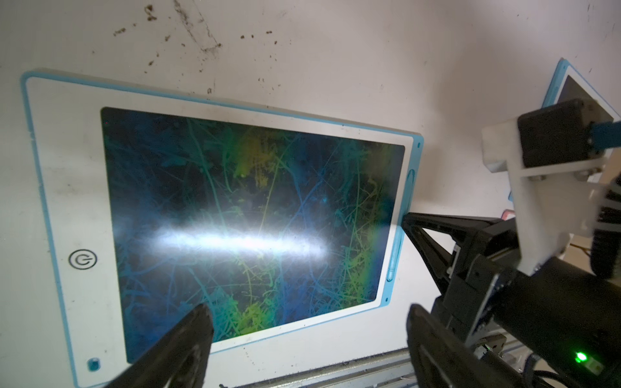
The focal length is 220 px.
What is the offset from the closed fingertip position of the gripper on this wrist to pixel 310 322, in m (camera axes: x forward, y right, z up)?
(0.126, 0.002, -0.073)

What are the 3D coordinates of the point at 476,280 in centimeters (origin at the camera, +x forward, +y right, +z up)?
(14.4, 11.2, -5.5)

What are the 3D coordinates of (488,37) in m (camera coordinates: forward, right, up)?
(0.229, 0.190, 0.154)

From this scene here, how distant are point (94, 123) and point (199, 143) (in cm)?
5.3

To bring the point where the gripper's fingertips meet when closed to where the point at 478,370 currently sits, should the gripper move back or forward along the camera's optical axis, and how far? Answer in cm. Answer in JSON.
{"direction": "back", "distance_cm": 3.4}

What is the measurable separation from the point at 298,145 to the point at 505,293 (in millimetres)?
178

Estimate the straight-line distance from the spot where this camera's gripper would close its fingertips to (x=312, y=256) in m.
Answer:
0.11

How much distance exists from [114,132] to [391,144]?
20.8 cm

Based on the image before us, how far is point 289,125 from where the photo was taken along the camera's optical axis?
164 millimetres

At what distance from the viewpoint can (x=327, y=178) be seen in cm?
18.8

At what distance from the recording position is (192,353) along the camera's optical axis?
0.08 m

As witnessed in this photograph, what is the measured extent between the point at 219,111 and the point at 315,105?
7.2cm

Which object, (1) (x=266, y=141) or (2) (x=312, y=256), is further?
(2) (x=312, y=256)

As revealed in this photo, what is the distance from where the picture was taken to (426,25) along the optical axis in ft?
0.64

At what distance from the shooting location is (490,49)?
0.23 m

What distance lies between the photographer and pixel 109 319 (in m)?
0.15

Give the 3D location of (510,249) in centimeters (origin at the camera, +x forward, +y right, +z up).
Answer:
(15.7, 14.6, -3.9)

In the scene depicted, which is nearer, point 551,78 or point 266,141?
point 266,141

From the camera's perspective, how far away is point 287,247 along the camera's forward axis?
18.9 centimetres

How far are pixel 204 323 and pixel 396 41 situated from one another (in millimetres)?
230

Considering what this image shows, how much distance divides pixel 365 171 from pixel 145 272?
7.37 inches

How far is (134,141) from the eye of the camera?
0.423 ft

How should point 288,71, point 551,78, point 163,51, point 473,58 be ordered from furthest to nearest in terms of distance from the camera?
point 551,78, point 473,58, point 288,71, point 163,51

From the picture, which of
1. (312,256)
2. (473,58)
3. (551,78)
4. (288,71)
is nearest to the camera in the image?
(288,71)

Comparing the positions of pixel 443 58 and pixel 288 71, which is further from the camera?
pixel 443 58

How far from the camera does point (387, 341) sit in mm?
289

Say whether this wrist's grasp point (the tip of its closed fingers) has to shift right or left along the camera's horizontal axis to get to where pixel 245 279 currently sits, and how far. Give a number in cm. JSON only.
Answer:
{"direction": "left", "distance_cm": 5.2}
